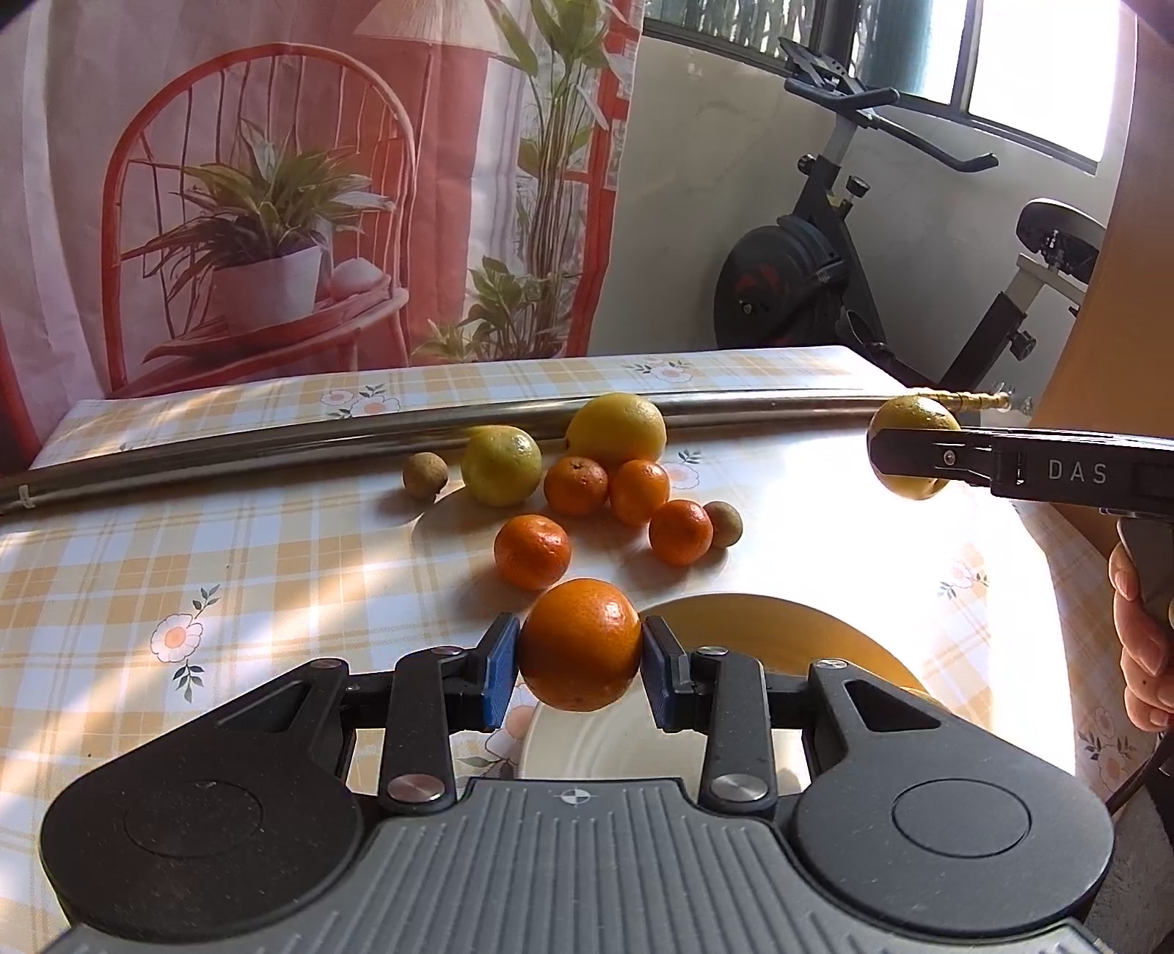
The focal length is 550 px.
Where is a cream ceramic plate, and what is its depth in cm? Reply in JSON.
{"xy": [617, 740], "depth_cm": 20.7}
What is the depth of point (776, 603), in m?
0.25
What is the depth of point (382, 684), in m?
0.10
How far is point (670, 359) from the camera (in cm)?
53.9
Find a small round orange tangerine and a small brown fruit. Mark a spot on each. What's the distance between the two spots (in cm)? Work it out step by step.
Small round orange tangerine: pixel (577, 481), depth ≈ 31.0 cm
Small brown fruit: pixel (727, 521), depth ≈ 30.7 cm
Offset across the image ≈ 8.9 cm
Depth offset = 31.0 − 30.7 = 0.3 cm
Straight-line distance = √(offset across the image² + depth offset²) = √(8.9² + 0.3²) = 8.9 cm
